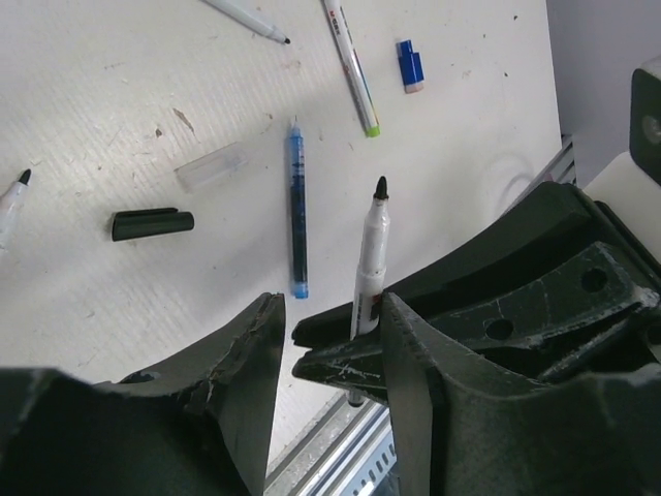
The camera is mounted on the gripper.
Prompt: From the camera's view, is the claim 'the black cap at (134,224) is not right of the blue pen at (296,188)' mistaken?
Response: no

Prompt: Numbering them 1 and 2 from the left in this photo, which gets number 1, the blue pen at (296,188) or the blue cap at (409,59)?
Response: the blue pen

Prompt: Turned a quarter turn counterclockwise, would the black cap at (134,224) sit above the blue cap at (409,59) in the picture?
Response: no

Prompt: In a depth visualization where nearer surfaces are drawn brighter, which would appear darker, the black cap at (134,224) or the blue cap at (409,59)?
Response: the blue cap

